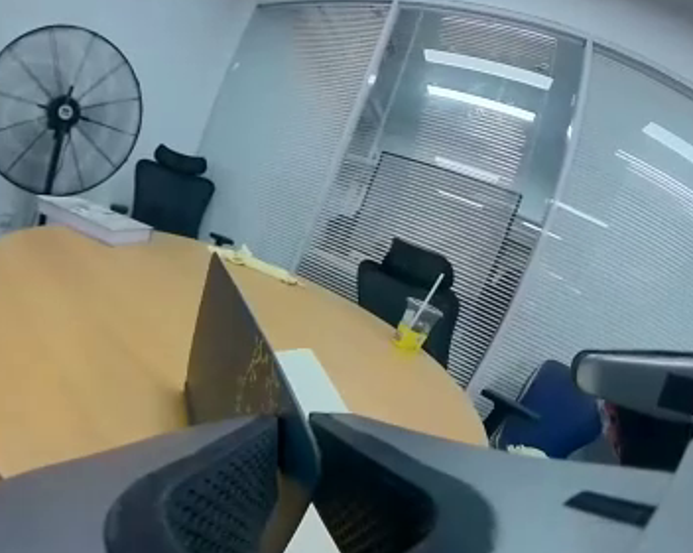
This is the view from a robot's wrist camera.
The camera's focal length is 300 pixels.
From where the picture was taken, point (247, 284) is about 0.71 meters away.
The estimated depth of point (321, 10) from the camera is 1.57 meters.
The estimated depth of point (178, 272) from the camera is 0.57 meters.
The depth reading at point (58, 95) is 0.79 meters.
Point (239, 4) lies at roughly 1.71 meters from the camera.
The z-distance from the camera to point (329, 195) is 1.60 meters.
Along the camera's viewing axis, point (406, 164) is 1.49 meters out.
